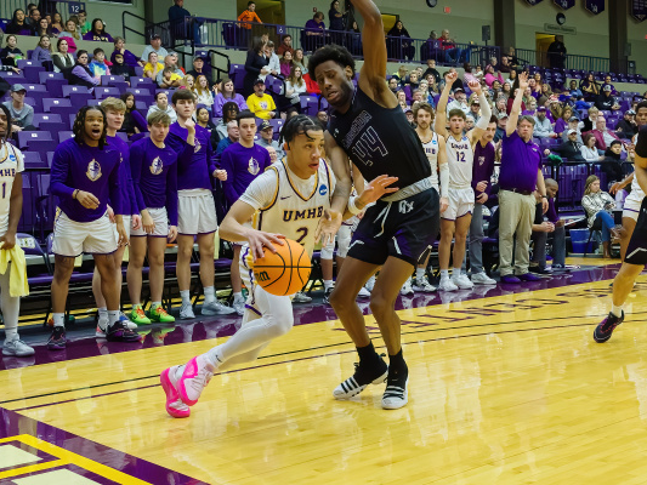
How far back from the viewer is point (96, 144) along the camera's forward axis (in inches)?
261

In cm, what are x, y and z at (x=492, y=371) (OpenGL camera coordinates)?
(110, -84, -535)

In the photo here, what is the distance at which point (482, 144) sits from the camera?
998 centimetres

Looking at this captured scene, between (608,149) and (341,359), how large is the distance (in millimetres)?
11256

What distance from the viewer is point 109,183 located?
6836 millimetres

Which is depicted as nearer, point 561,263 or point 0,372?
point 0,372

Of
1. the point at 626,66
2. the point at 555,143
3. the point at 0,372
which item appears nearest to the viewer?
the point at 0,372

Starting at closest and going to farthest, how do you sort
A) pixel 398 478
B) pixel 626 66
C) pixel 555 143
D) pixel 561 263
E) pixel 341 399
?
pixel 398 478
pixel 341 399
pixel 561 263
pixel 555 143
pixel 626 66

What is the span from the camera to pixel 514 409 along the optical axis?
4.35 meters

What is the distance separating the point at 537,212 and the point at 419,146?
662 centimetres

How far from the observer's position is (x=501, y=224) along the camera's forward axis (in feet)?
33.7

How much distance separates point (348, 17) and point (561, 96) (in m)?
6.30

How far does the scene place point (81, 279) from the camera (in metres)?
7.66

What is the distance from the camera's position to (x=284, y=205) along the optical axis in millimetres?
4364

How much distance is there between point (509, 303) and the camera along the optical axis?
854 centimetres

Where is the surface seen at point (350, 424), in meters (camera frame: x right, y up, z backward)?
(0.14, -0.93, -4.17)

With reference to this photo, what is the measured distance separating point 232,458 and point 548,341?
348cm

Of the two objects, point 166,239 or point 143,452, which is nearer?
point 143,452

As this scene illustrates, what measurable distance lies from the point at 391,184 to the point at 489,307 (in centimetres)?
413

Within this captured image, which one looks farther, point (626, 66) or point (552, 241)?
point (626, 66)

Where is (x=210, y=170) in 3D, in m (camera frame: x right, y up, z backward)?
(-1.16, 0.75, -8.40)

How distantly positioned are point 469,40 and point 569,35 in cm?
556

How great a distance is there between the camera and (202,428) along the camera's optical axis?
416 cm
